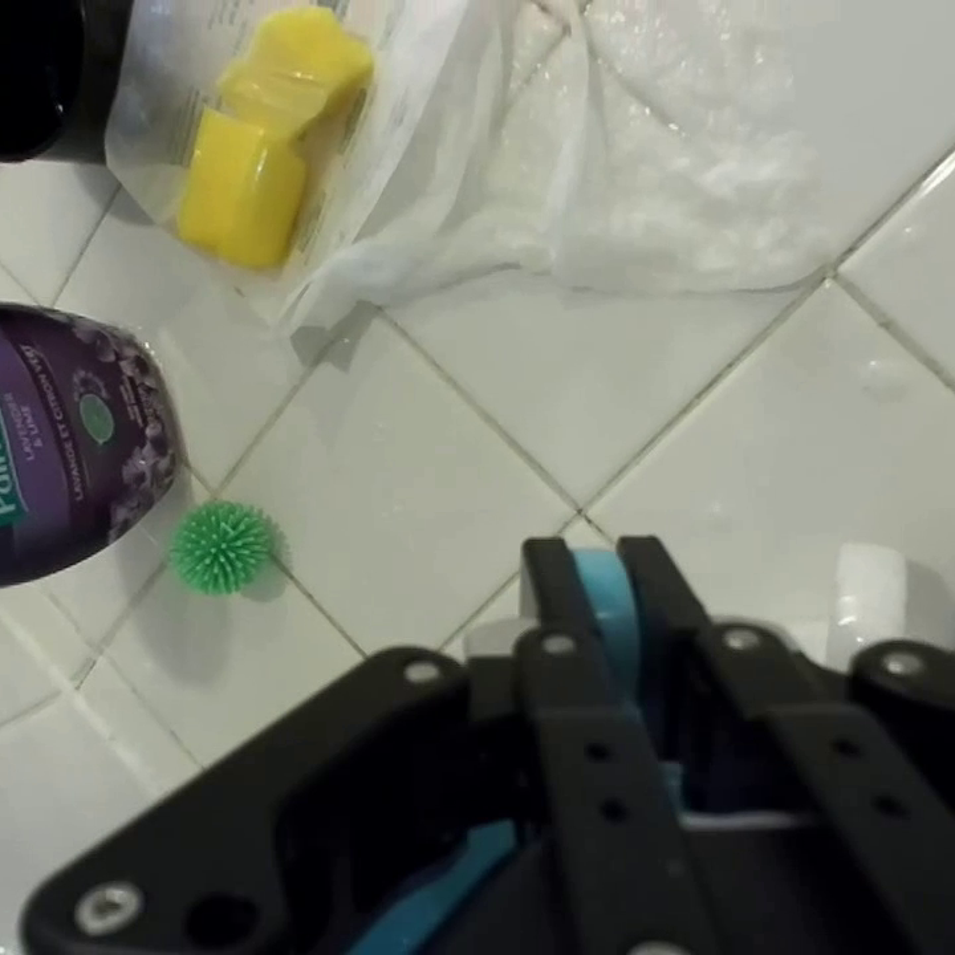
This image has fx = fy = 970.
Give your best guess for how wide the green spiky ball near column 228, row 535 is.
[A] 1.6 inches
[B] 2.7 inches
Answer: A
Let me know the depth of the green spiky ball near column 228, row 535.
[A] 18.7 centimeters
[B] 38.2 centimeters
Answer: B
